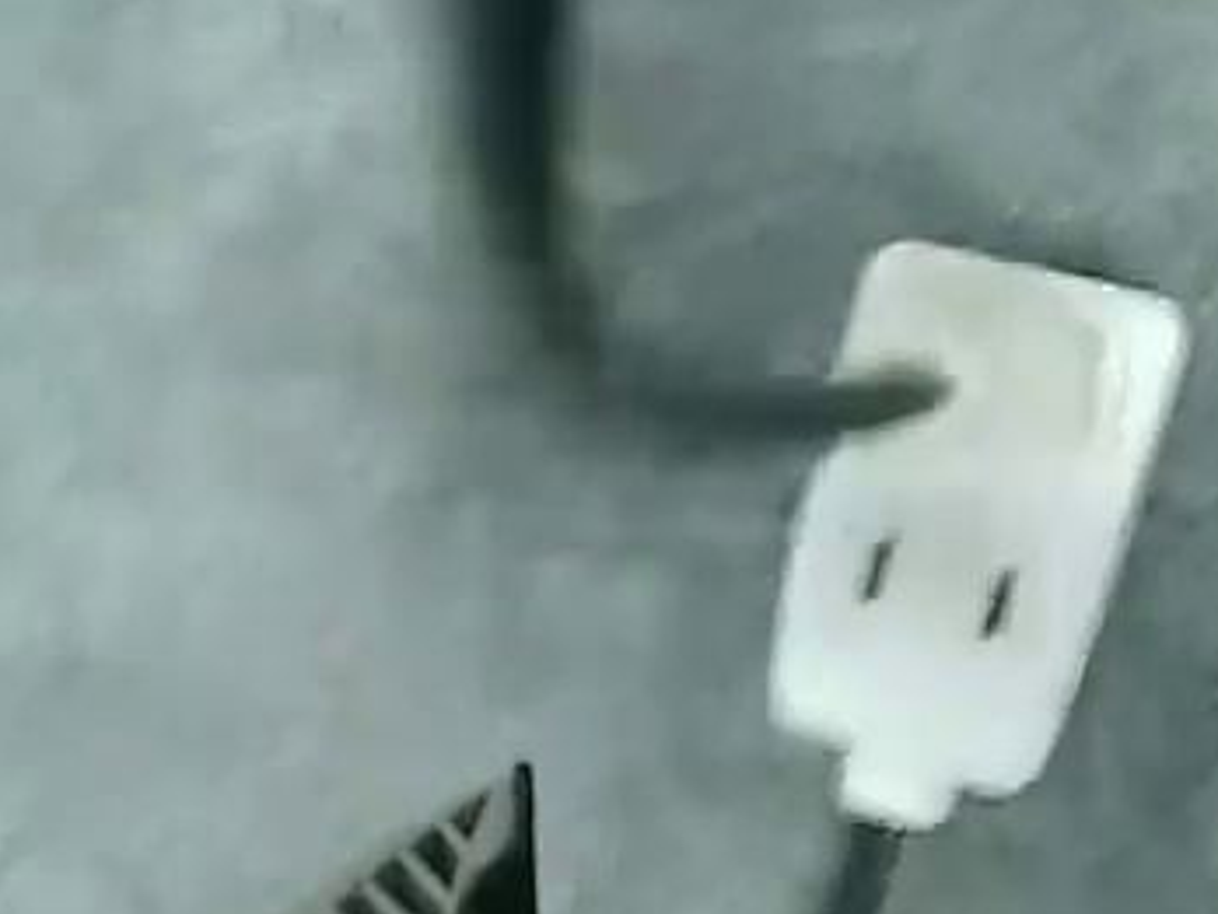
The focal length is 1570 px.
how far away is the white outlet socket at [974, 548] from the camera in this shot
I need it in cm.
15 centimeters.
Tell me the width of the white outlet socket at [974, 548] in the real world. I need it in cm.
3 centimeters.
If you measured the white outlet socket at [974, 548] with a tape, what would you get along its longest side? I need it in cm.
6 centimeters.
